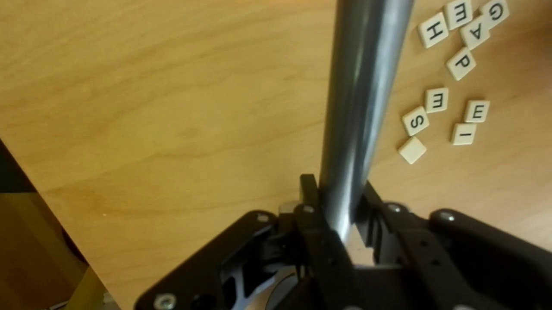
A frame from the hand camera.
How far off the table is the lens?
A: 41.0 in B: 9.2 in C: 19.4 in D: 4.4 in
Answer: B: 9.2 in
